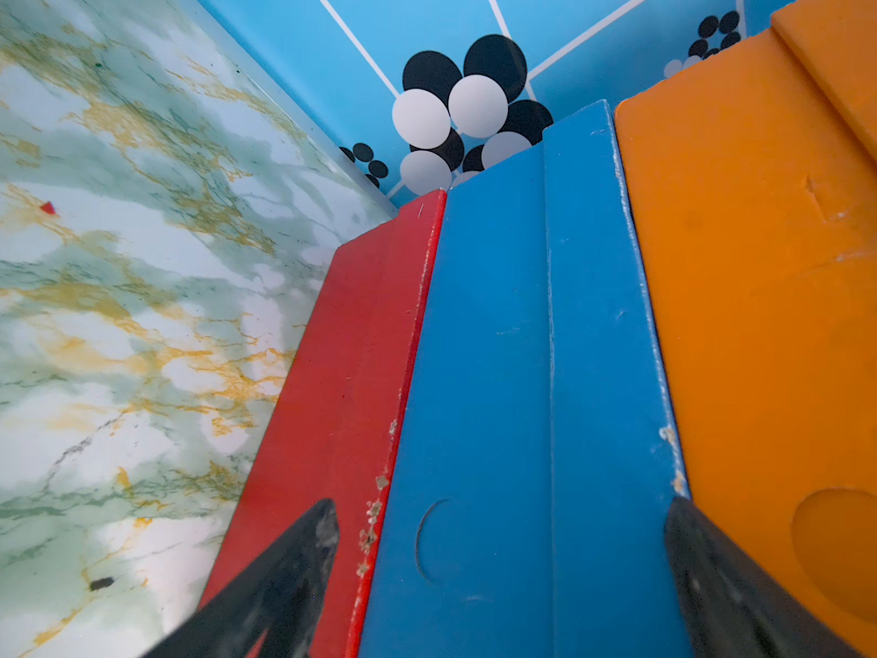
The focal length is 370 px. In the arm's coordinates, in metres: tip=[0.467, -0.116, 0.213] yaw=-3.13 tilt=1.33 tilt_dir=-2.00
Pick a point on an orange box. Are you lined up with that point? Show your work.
Orange box: at (814, 197)
Spot straight below the gripper: (139, 549)
Error right in the picture: about 0.033 m
Error up in the picture: about 0.087 m
Picture right, in the arm's axes = (cos(yaw), sin(yaw)) = (cos(-3.13), sin(-3.13)) = (-1.000, -0.012)
Picture up, in the arm's axes = (-sin(yaw), cos(yaw)) = (0.012, -1.000)
Move = error right * picture right + error up * picture up = 0.033 * (-1.000, -0.012) + 0.087 * (0.012, -1.000) = (-0.032, -0.087) m
Goal = tip + move = (0.467, -0.116) + (-0.032, -0.087) = (0.435, -0.203) m
Length of the move = sqrt((-0.032)^2 + (-0.087)^2) = 0.093 m
Lined up (within 0.02 m)? 0.093 >= 0.02, so no
